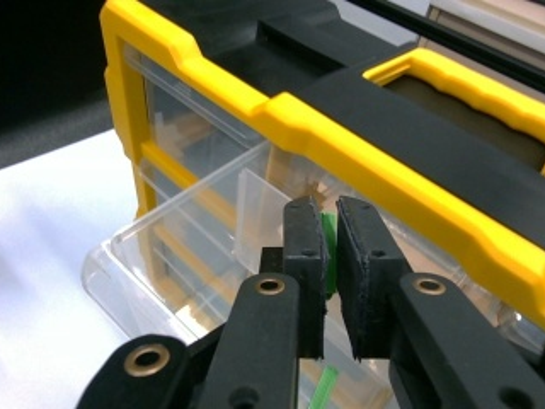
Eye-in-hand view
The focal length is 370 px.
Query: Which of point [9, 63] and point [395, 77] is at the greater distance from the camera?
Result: point [9, 63]
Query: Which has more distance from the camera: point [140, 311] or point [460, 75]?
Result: point [460, 75]
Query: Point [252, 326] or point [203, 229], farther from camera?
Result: point [203, 229]
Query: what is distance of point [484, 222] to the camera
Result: 0.130 m
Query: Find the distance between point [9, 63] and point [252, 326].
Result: 1.270 m
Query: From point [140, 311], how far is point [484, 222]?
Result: 0.122 m
